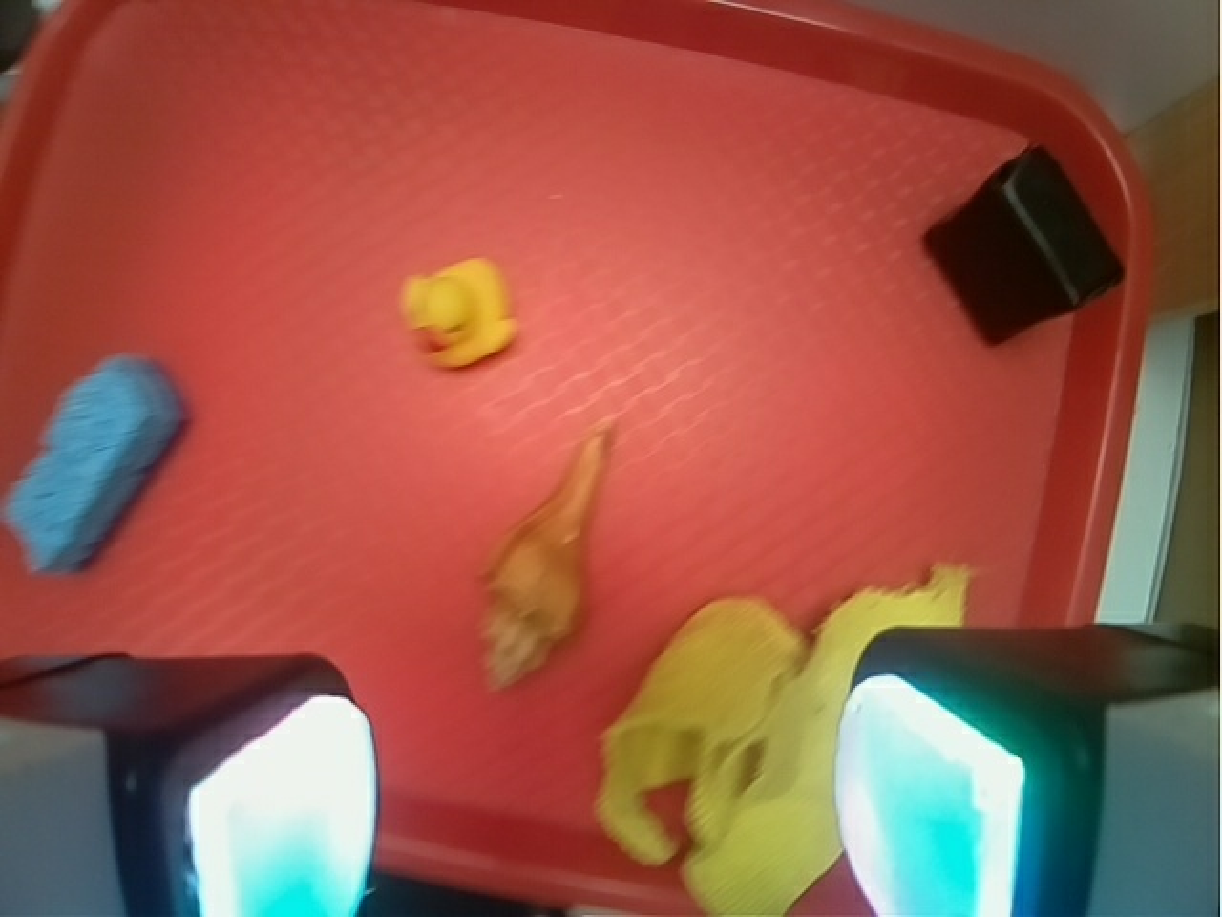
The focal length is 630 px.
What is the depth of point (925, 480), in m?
0.214
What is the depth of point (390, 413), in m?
0.211
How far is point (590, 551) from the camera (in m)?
0.211
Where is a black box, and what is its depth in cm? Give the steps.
Location: (1022, 247)
Opposite edges: (954, 291), (1085, 208)
Size in the image = sqrt((1085 - 954)^2 + (291 - 208)^2) = 155 px
Actual size: about 4.7 cm
Distance = focal length * actual size / size in the image = 630 * 4.7 / 155 = 19.1 cm
